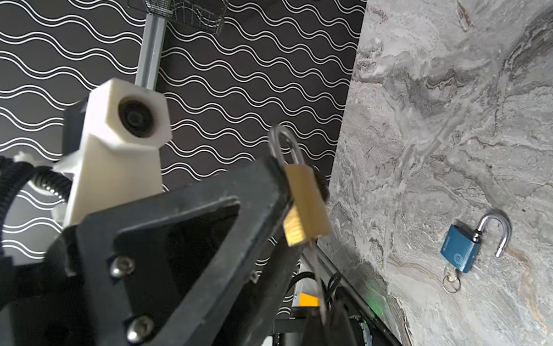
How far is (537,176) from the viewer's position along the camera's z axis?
0.251 meters

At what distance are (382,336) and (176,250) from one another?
392 millimetres

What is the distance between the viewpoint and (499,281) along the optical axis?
277 mm

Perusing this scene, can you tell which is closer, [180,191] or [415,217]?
[180,191]

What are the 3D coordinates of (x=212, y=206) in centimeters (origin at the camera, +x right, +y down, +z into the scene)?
(-2.1, 1.0, 11.1)

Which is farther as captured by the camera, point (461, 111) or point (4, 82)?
point (4, 82)

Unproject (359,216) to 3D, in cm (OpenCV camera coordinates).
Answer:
(15.0, 7.2, 54.0)

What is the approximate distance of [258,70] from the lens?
25.81 inches

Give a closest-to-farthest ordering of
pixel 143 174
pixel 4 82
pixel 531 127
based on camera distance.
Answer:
pixel 143 174, pixel 531 127, pixel 4 82

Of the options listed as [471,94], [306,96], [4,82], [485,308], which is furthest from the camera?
[306,96]

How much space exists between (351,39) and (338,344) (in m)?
0.720

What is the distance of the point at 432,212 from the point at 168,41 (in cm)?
54.0

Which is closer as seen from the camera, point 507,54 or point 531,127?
point 531,127

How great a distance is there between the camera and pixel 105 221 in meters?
0.125

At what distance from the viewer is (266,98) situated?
0.670m

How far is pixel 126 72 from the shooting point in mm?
592

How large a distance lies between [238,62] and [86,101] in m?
0.505

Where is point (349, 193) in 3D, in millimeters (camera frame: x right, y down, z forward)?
(143, 36, 581)

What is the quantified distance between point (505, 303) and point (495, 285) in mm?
17

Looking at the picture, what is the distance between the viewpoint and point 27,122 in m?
0.572

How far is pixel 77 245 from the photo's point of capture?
12.7 centimetres

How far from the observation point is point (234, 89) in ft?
2.132

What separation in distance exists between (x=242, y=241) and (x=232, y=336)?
0.184 ft
